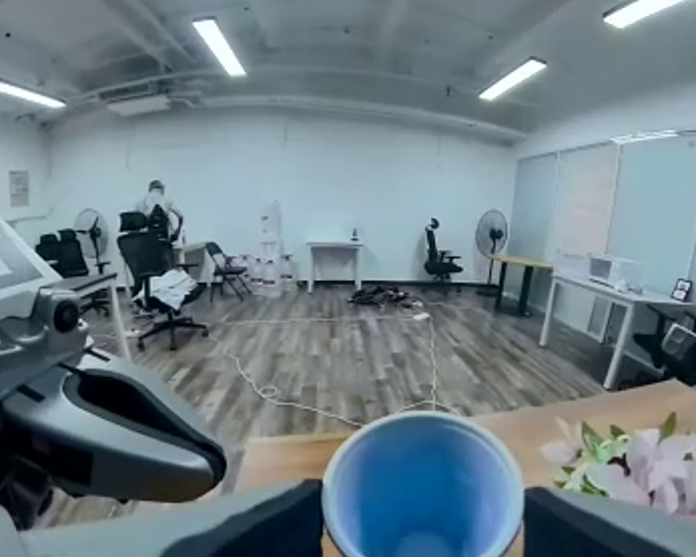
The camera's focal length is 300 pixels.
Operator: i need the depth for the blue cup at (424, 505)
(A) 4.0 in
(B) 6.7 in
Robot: (A)
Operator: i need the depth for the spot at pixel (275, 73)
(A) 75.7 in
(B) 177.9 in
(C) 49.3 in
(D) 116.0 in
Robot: (B)
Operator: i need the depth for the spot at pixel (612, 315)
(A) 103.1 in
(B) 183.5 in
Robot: (A)
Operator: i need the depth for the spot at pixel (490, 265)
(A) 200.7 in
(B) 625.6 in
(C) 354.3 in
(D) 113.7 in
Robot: (A)
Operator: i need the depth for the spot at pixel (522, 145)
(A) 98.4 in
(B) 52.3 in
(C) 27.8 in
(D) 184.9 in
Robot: (D)
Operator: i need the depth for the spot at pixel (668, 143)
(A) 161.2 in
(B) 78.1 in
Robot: (B)
